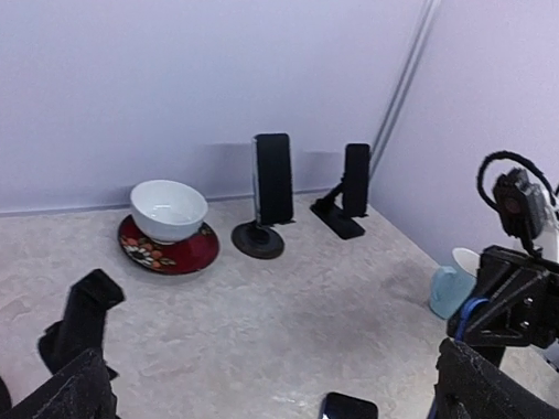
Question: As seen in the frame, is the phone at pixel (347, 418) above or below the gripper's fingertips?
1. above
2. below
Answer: 2

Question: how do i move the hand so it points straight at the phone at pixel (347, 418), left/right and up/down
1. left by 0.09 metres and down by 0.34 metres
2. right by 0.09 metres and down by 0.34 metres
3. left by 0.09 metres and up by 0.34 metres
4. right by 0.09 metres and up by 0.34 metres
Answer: 2

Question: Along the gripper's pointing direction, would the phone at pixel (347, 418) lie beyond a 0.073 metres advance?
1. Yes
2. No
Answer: 1

